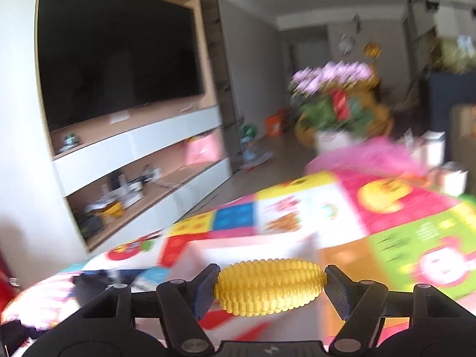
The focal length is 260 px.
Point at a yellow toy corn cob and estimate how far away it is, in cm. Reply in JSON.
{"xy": [271, 288], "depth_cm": 11.1}
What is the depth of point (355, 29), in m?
4.36
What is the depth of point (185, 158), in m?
2.34
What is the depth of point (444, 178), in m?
0.63
